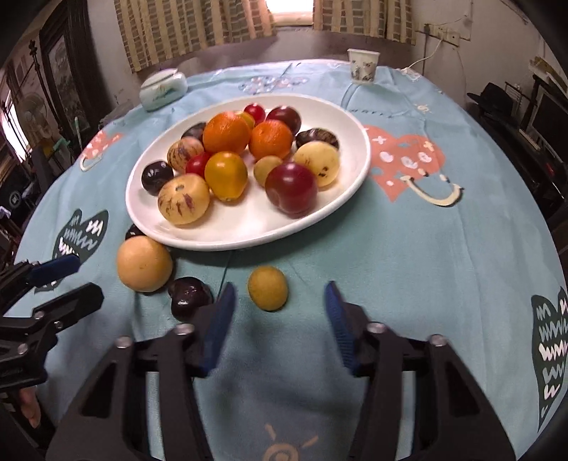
Point (264, 258) has a depth from the camera of 161 millimeters.
Point (166, 194) is at a depth of 156 millimeters.
Between point (281, 138) and point (338, 244), the one more in the foreground is point (338, 244).
